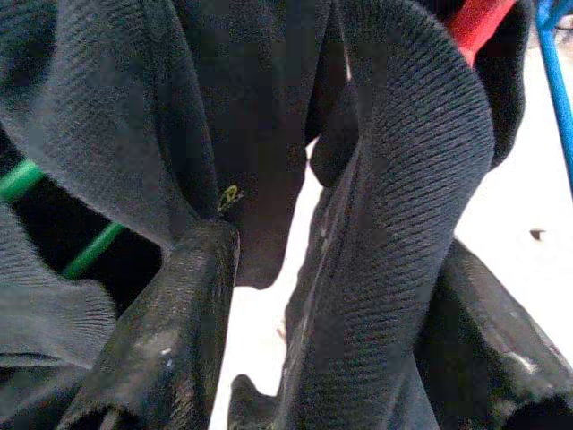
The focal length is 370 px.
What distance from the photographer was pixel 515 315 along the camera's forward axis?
6.1 cm

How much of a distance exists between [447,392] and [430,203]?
37 mm

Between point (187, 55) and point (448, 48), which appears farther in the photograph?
point (187, 55)

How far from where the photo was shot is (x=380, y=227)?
6.4cm

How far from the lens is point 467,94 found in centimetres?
5.9

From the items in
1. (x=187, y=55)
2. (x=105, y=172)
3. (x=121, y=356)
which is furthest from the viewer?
(x=187, y=55)

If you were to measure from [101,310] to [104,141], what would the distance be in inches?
1.86

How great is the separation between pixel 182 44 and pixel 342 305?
0.088 m

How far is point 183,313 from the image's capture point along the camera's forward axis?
6.2 centimetres

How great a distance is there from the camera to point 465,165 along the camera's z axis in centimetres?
6.0

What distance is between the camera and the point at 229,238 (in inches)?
3.35

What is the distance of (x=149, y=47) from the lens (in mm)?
85

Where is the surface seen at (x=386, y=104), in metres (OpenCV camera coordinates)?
(0.017, -0.019, 0.064)

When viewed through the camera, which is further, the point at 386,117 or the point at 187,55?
the point at 187,55

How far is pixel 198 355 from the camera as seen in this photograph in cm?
6.4

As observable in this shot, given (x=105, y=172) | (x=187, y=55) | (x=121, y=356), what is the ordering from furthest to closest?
1. (x=187, y=55)
2. (x=105, y=172)
3. (x=121, y=356)

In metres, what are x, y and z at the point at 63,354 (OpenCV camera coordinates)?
(-0.069, 0.043, 0.110)

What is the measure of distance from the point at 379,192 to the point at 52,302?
0.090 meters

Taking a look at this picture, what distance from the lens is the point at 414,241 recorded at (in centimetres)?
6.2

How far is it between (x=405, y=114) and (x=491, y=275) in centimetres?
3.5

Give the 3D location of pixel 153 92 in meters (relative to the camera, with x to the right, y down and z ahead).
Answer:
(-0.035, -0.030, 0.092)

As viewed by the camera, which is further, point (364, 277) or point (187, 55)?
point (187, 55)
